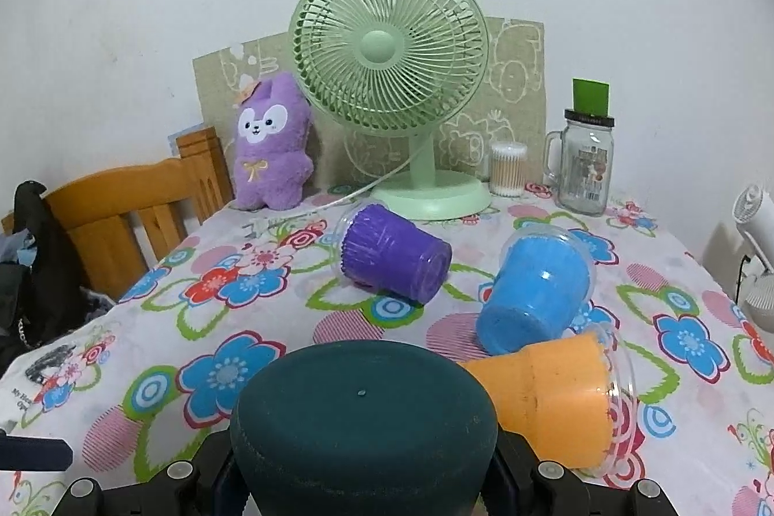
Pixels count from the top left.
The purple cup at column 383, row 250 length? 10.0 cm
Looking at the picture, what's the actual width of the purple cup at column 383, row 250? 6.1 cm
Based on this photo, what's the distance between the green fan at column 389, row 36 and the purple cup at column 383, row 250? 22.2 cm
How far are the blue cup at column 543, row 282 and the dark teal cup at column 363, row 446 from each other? 18.2 cm
